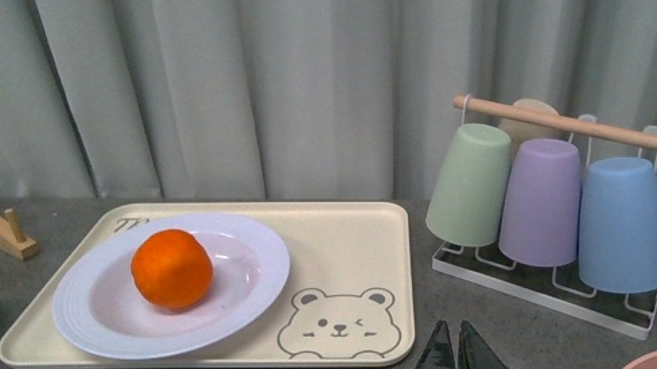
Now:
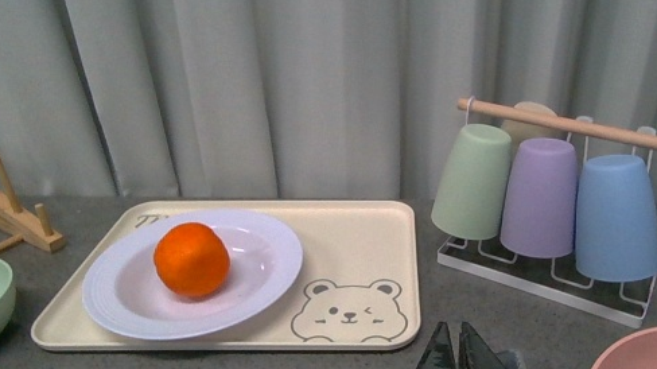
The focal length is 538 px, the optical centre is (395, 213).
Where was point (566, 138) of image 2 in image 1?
[568, 138]
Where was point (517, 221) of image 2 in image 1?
[517, 227]
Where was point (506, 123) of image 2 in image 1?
[505, 122]
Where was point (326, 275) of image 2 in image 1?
[315, 283]
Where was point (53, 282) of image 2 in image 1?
[25, 292]
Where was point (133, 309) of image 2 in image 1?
[108, 324]
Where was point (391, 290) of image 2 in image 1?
[383, 299]
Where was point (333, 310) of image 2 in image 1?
[322, 322]
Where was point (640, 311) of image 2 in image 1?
[646, 322]
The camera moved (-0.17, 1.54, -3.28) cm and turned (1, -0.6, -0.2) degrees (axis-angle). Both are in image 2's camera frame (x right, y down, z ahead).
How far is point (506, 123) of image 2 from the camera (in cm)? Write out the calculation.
Same point in image 1: (505, 122)
Lens distortion: small
Corrected for the turn = (505, 122) rotated by (-1, 0.6, 0.2) degrees = (511, 132)
Shift in y = 132 - 123 = 9 px, too small to triangulate
Depth ≈ 59.2 cm
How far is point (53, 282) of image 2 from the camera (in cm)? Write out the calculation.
Same point in image 1: (25, 292)
Lens distortion: small
Corrected for the turn = (25, 292) rotated by (-1, 0.6, 0.2) degrees = (32, 300)
Shift in x = 32 - 53 = -21 px
Pixels from centre = 32 - 395 = -363 px
Depth = (focal length · move right - pixels from centre · move ahead) / shift = (538 · (-0.17) - (-363) · (-3.28)) / (-21) = (-91.46 - 1190.64) / (-21) = -1282.1 / (-21) = 61.1 cm
